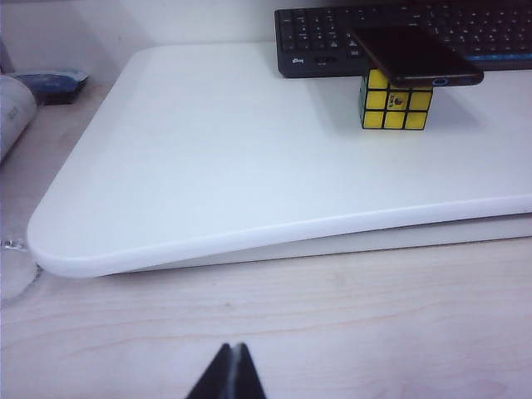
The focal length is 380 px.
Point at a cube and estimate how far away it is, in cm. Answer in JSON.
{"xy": [386, 107], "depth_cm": 35.0}
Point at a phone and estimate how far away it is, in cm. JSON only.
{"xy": [409, 56], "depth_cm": 32.3}
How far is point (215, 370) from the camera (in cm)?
8.5
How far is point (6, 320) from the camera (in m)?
0.27
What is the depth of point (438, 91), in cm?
42.8
